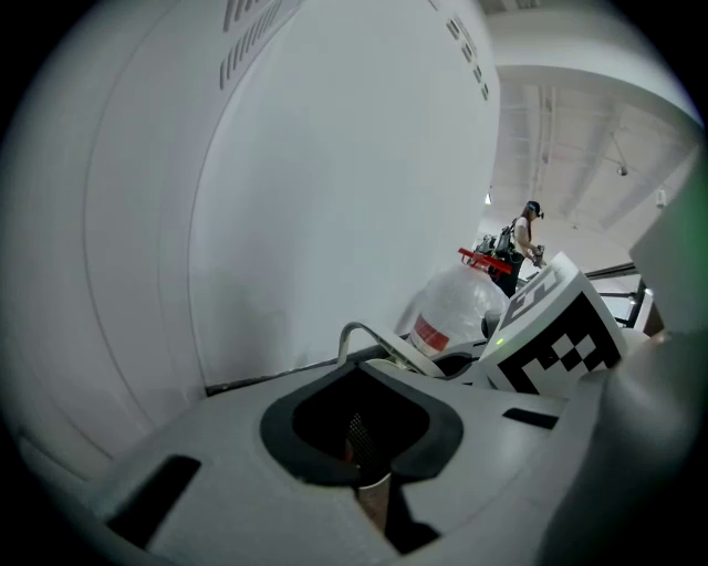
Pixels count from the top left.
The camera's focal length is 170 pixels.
depth diff point (462,272) - point (290,161): 10.7 inches.
point (428,349) z distance from camera: 18.8 inches.
measured depth of point (219,304): 8.3 inches.
farther of point (293,206) and point (366,258): Point (366,258).
point (277,207) depth: 8.5 inches.
direct distance point (366,258)–point (462,272): 13.0 inches.
